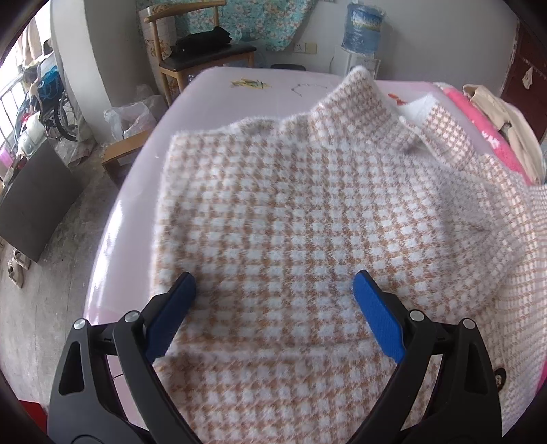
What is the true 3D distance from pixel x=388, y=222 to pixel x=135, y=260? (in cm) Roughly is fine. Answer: 19 cm
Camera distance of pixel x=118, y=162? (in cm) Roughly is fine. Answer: 76 cm
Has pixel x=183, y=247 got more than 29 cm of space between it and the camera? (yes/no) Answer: no
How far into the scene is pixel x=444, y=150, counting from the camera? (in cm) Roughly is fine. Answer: 20 cm
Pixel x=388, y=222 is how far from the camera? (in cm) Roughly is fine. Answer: 14 cm
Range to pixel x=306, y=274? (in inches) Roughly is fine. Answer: 5 in
